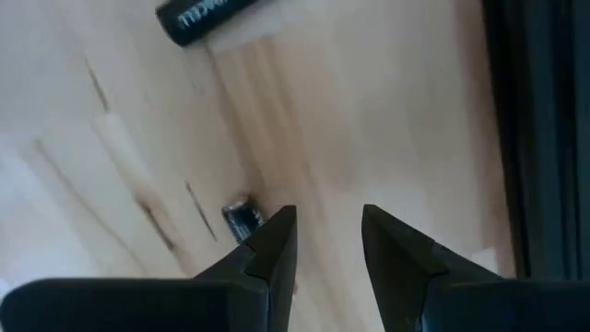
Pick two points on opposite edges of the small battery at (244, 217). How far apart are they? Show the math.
Actual span ≈ 1.4 cm
Endpoints: (229, 226), (259, 209)
Span in the image = √((259 − 229)² + (226 − 209)²) = 34 px
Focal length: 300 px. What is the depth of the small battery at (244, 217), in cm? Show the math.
Distance from the camera = focal length × actual span / span in the image = 300 × 1.4 / 34 = 12.4 cm
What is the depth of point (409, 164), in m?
0.118
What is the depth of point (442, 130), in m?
0.114
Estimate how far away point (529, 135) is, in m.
0.110
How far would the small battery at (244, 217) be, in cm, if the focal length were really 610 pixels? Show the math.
Distance from the camera = focal length × actual span / span in the image = 610 × 1.4 / 34 = 25.1 cm
